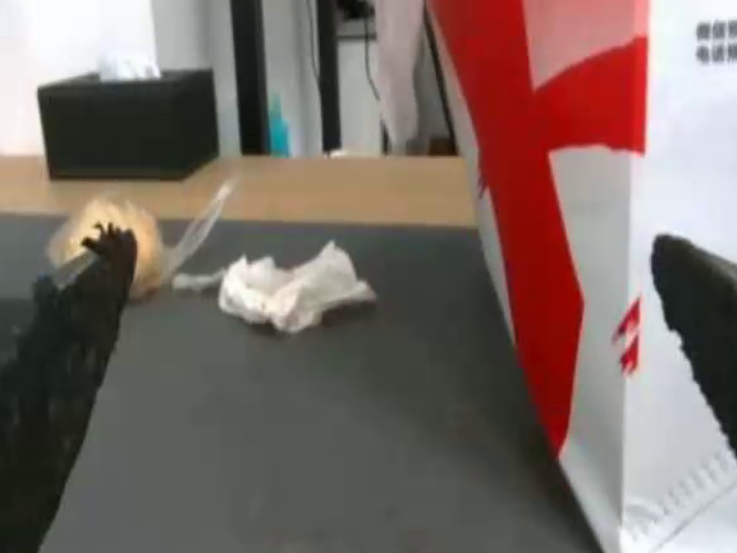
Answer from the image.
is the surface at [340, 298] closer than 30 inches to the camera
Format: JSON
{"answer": true}
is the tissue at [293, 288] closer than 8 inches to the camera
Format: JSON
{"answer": false}
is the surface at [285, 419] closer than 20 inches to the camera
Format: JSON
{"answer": true}
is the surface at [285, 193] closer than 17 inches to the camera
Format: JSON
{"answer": false}
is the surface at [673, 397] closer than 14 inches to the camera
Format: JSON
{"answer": true}
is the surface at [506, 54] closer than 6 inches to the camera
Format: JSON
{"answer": false}
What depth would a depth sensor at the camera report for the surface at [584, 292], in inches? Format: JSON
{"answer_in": 10.3}
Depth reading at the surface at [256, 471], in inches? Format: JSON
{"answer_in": 13.1}
